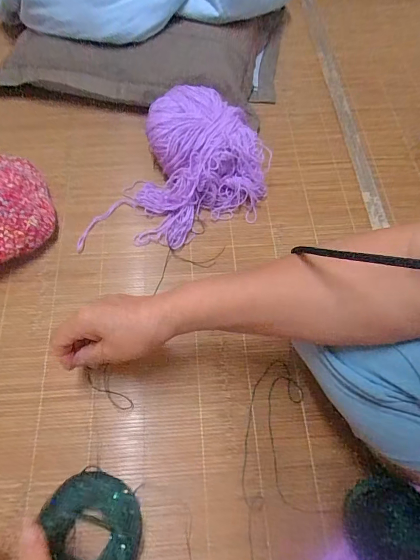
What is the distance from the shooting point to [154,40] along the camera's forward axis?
1.942ft

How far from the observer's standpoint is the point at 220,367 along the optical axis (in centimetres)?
45.1

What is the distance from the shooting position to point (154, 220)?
0.53m

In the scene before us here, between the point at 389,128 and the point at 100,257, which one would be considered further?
the point at 389,128

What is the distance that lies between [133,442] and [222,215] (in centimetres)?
32.5

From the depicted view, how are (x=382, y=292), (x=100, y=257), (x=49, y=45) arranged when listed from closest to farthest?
1. (x=382, y=292)
2. (x=100, y=257)
3. (x=49, y=45)

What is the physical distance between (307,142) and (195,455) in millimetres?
503

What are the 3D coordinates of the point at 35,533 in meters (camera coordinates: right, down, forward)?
(-0.145, 0.210, 0.301)

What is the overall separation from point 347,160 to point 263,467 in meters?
0.48

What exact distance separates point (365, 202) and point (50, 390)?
512 mm

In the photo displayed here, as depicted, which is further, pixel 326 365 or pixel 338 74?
pixel 338 74

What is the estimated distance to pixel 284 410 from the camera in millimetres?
436

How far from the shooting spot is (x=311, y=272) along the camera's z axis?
0.31 m

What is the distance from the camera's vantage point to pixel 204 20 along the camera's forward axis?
1.992 feet

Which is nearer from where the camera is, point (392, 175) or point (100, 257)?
point (100, 257)

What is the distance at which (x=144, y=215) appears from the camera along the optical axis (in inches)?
21.06

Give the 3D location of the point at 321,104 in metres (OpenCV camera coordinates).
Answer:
(0.194, -0.308, 0.656)

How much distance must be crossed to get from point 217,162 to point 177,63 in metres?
0.24

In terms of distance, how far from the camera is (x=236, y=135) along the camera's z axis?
510mm

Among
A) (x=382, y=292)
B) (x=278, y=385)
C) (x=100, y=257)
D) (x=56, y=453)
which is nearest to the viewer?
(x=382, y=292)

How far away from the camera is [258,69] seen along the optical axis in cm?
70.1

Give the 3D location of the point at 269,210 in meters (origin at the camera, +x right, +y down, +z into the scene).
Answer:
(0.087, -0.103, 0.555)

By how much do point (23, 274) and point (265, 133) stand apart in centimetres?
43.3
